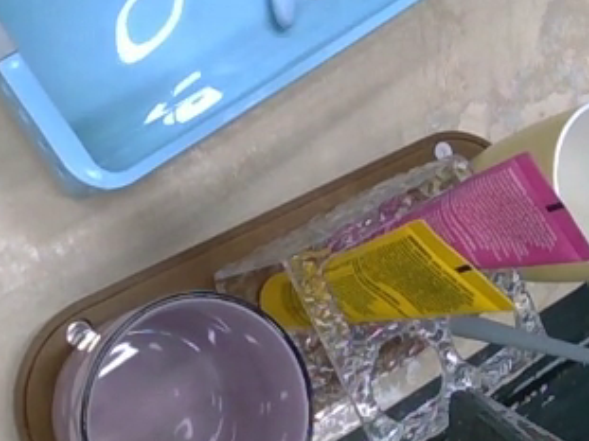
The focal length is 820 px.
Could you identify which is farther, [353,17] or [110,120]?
[353,17]

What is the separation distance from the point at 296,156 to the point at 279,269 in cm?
12.1

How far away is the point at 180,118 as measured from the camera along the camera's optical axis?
42.2cm

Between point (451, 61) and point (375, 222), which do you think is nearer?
point (375, 222)

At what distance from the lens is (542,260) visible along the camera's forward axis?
30.7 cm

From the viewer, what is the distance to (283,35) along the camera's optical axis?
45.6cm

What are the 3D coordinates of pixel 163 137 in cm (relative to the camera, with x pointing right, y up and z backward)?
(-6.7, 4.2, -41.6)

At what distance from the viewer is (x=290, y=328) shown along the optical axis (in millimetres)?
346

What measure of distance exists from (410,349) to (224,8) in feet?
0.69

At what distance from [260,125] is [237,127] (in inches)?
0.54

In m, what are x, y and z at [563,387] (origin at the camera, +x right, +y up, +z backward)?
(0.164, -0.103, -0.508)

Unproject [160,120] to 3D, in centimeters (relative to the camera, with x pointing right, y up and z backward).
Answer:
(-6.9, 5.1, -41.7)

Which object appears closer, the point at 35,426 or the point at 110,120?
the point at 35,426

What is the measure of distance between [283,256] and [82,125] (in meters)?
0.14

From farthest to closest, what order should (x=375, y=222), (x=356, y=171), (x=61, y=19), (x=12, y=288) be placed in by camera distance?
(x=356, y=171) → (x=61, y=19) → (x=12, y=288) → (x=375, y=222)

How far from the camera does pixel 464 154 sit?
0.46m

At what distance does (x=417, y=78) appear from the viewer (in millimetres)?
495

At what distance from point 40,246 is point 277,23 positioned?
0.583 ft

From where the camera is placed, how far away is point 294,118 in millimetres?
455

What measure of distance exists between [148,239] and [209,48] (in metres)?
0.11

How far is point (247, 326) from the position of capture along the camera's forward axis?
1.023 feet

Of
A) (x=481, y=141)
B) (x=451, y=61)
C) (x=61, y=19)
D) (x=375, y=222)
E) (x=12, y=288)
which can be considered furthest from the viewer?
(x=451, y=61)

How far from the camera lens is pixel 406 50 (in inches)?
19.47
